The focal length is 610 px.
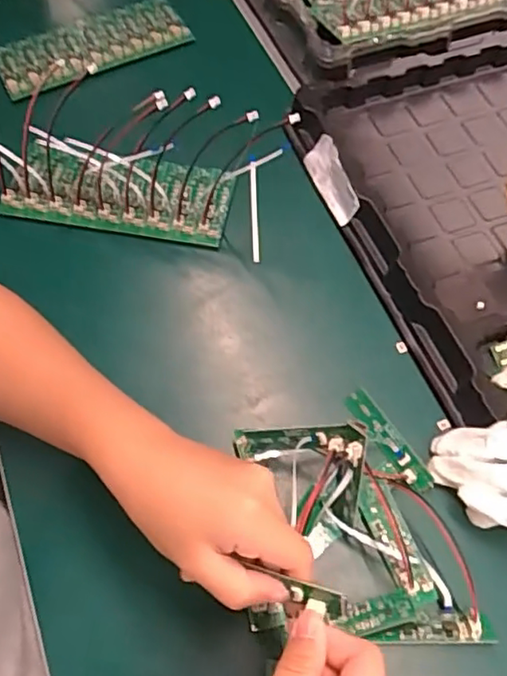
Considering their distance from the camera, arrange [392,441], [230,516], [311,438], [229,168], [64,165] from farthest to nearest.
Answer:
[64,165] → [229,168] → [392,441] → [311,438] → [230,516]

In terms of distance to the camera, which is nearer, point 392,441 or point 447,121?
point 392,441

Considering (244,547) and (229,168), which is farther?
(229,168)

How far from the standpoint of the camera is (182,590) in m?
0.396

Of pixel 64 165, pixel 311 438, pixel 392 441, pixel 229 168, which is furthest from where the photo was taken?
pixel 64 165

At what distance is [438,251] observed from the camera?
0.508 m

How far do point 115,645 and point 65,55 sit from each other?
54.1cm

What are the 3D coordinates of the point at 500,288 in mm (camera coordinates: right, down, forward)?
(196, -40, 490)

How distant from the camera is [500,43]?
23.45 inches

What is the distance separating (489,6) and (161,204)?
1.279ft

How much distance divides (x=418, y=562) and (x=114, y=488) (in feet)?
0.658

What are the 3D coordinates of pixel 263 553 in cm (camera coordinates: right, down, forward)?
(0.5, 10.1, 28.5)

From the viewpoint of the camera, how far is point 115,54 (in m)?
0.614

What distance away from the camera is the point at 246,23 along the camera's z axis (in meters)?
0.632

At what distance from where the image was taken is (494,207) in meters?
0.527

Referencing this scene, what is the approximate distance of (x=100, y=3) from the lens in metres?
0.669

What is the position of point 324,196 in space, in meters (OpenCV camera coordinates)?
(0.061, -0.122, 0.531)

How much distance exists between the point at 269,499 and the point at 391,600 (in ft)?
0.471

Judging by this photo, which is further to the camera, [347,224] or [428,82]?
[428,82]

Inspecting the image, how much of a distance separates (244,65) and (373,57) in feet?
0.430

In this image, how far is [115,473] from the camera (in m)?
0.316

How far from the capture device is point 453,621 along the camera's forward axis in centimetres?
37.1

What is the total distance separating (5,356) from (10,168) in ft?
0.706
